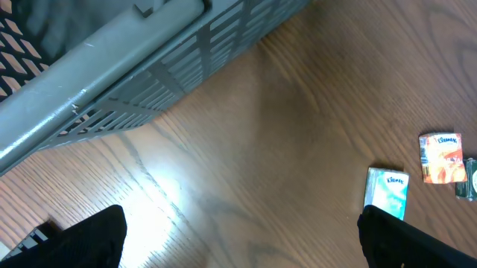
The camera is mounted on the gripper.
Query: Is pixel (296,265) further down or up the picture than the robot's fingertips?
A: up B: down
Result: B
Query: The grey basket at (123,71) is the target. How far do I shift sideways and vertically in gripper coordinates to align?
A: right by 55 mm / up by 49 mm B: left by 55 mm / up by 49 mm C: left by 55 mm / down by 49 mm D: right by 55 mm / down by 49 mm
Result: B
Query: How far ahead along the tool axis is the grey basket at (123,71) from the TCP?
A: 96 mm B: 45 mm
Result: B
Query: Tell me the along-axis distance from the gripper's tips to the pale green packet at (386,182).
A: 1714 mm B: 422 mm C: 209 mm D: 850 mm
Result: C
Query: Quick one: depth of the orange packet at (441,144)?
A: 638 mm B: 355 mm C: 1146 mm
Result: B
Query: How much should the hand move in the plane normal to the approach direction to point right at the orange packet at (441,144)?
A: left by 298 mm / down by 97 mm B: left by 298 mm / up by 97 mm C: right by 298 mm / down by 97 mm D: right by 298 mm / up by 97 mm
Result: C
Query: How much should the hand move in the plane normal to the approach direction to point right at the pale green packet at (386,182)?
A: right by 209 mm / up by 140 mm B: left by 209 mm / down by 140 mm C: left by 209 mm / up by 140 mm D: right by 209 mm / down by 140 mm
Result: D
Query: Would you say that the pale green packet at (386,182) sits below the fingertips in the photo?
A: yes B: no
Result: B
